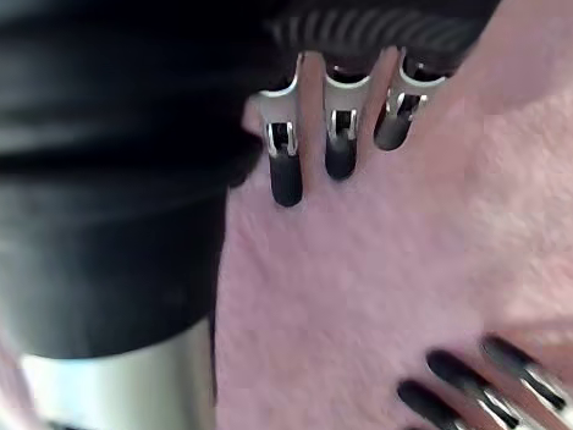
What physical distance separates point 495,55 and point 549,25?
0.110 feet

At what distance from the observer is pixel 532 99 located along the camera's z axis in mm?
201

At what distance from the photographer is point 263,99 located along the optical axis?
0.135 meters

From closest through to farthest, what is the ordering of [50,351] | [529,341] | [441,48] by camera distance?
[50,351] < [441,48] < [529,341]

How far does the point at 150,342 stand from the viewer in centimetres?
5.9

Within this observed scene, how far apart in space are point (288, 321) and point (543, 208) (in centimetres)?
15.2

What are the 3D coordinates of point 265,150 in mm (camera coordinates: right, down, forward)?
(-10, -33, 195)

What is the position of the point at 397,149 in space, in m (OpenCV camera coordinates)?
(0.060, -0.035, 0.201)

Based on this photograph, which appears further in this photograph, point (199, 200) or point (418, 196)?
point (418, 196)

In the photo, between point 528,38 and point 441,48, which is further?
point 528,38

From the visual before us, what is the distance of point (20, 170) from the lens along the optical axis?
0.046m

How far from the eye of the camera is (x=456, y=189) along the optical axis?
202mm

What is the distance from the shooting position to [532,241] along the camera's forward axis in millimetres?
198

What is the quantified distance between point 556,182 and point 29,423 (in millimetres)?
276

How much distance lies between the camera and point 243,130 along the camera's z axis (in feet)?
0.205

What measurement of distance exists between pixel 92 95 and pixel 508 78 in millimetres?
220

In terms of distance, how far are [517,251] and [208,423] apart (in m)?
0.193

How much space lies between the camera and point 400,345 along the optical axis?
195 mm

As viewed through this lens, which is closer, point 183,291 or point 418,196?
point 183,291

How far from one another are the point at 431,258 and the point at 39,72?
0.195 metres

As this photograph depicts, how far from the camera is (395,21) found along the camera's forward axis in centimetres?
6.8

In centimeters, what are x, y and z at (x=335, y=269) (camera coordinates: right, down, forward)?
(2.7, 3.0, 20.0)

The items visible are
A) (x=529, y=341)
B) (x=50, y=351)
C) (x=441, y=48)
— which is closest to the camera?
(x=50, y=351)
